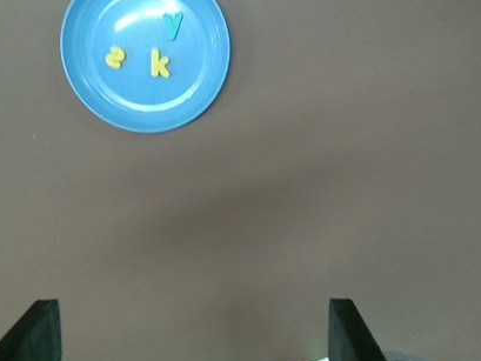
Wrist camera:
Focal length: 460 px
In the wrist cam, what up/down offset separates the end effector's pointing axis from the blue plate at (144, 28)? 15.7 centimetres up
Tell me how much farther the gripper must advance to line up with the blue plate. ~39.3 centimetres
The blue plate, relative to the gripper: left side or right side? left
